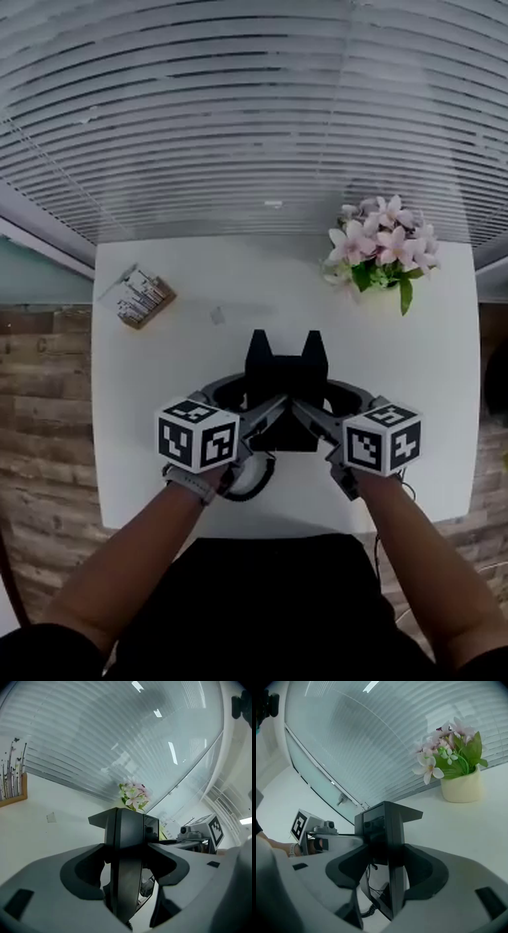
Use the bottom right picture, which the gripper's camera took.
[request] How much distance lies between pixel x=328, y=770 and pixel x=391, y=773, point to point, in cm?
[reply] 52.8 centimetres
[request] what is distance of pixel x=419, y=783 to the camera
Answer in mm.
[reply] 317 millimetres
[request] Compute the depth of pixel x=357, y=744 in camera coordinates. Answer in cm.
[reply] 28.9 centimetres
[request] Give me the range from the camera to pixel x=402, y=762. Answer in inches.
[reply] 11.3 inches
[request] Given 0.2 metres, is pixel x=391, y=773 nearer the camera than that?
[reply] No
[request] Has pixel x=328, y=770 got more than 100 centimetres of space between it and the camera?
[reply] No
